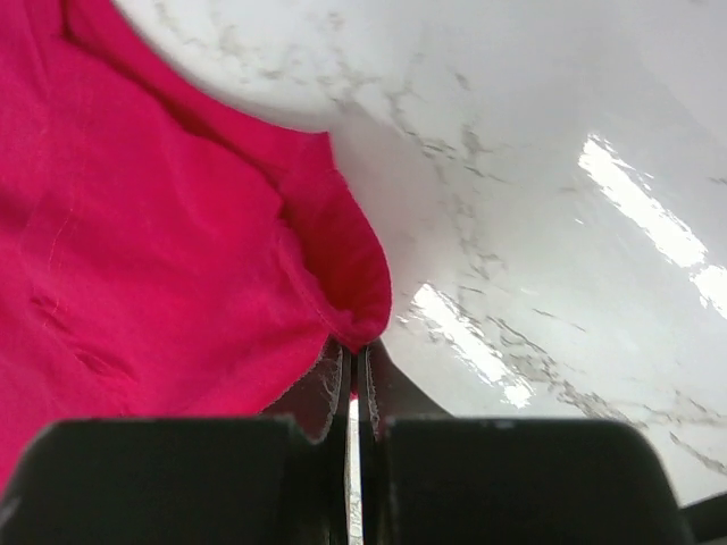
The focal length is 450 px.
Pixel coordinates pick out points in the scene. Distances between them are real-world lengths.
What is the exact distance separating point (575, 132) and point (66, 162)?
24.7 centimetres

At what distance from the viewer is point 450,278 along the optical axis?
18.6 centimetres

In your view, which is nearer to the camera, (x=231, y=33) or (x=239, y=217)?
(x=231, y=33)

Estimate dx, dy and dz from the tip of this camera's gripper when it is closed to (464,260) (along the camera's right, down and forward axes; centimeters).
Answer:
(4.4, -2.6, 3.3)

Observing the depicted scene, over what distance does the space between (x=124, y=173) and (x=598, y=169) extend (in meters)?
0.217

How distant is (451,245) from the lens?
0.594 feet

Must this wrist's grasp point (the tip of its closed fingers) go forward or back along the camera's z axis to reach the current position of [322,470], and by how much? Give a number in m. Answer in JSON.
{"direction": "back", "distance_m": 0.099}

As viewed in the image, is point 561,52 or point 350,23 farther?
point 350,23

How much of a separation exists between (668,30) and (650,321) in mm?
98

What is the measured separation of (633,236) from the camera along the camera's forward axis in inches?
6.18

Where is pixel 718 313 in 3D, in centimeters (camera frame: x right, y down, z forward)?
(12.7, 1.4, 15.6)

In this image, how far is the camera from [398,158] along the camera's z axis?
0.580ft

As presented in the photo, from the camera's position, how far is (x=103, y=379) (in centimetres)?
27.7

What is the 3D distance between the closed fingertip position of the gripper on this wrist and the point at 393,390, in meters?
0.060

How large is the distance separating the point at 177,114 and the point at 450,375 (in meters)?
0.174

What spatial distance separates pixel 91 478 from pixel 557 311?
173mm

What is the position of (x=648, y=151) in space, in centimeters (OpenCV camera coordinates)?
(9.6, -4.1, 14.7)

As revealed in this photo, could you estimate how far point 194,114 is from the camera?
20.1 centimetres

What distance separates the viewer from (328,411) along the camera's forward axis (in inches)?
3.11

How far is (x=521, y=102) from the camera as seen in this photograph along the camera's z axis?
6.11 inches

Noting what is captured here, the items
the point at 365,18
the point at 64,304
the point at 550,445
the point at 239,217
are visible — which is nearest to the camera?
the point at 550,445

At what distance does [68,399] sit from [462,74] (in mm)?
311

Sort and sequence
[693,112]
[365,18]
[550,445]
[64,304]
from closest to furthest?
[550,445] → [693,112] → [365,18] → [64,304]

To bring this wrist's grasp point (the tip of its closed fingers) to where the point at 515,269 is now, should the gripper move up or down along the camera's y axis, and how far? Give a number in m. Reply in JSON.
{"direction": "up", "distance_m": 0.022}

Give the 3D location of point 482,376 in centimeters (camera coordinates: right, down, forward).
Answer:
(5.3, 4.6, 19.6)

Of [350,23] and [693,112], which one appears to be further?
[350,23]

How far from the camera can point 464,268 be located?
0.599 ft
